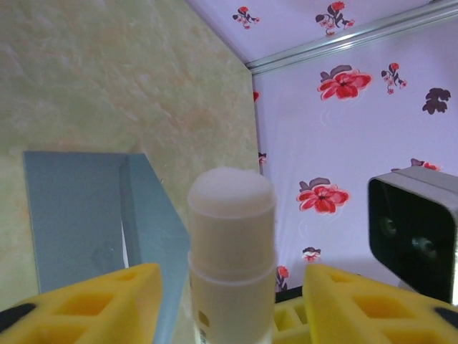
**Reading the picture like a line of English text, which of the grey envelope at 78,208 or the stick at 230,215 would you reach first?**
the grey envelope

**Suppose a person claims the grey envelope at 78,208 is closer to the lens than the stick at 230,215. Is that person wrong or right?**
wrong

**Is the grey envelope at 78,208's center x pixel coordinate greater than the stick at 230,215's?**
no

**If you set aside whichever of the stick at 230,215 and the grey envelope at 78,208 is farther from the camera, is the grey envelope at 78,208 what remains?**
no

